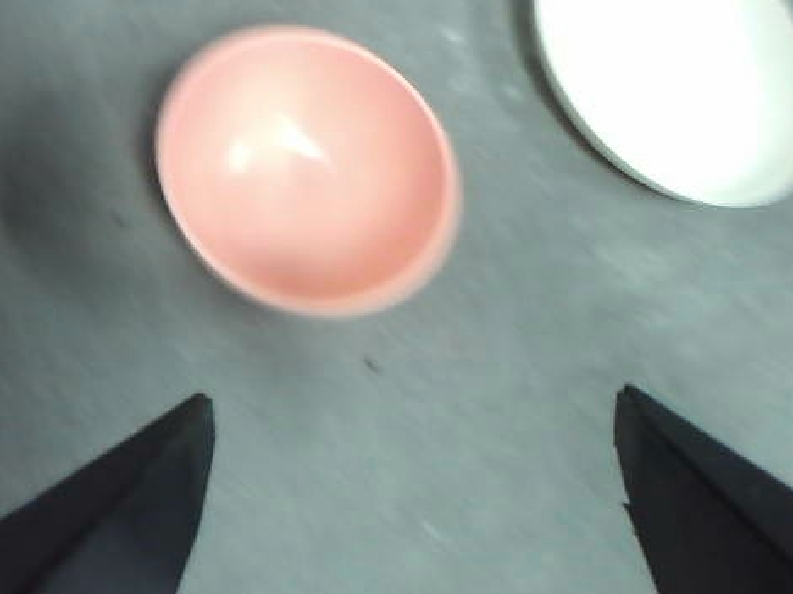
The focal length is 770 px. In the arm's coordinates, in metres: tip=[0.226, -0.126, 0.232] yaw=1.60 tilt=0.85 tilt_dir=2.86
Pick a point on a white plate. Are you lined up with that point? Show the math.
White plate: at (678, 56)
Spot straight below the gripper: (244, 520)
Offset right in the image ≈ 0.238 m
Offset up in the image ≈ 0.274 m
Image right, in the arm's axes = (cos(yaw), sin(yaw)) = (cos(1.60), sin(1.60)) = (-0.029, 1.000)
Image up, in the arm's axes = (-sin(yaw), cos(yaw)) = (-1.000, -0.029)
Move = offset right * image right + offset up * image up = 0.238 * (-0.029, 1.000) + 0.274 * (-1.000, -0.029) = (-0.281, 0.230) m
Goal = tip + move = (0.226, -0.126) + (-0.281, 0.230) = (-0.055, 0.104) m
Length of the move = sqrt((-0.281)^2 + 0.230^2) = 0.363 m
Lined up (within 0.02 m)? 0.363 >= 0.02, so no
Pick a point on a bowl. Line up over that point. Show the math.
Bowl: at (309, 166)
Spot straight below the gripper: (244, 520)
Offset right in the image ≈ 0.012 m
Offset up in the image ≈ 0.154 m
Image right, in the arm's axes = (cos(yaw), sin(yaw)) = (cos(1.60), sin(1.60)) = (-0.029, 1.000)
Image up, in the arm's axes = (-sin(yaw), cos(yaw)) = (-1.000, -0.029)
Move = offset right * image right + offset up * image up = 0.012 * (-0.029, 1.000) + 0.154 * (-1.000, -0.029) = (-0.154, 0.008) m
Goal = tip + move = (0.226, -0.126) + (-0.154, 0.008) = (0.072, -0.118) m
Length of the move = sqrt((-0.154)^2 + 0.008^2) = 0.154 m
Lined up to begin with (within 0.02 m)? 0.154 >= 0.02, so no
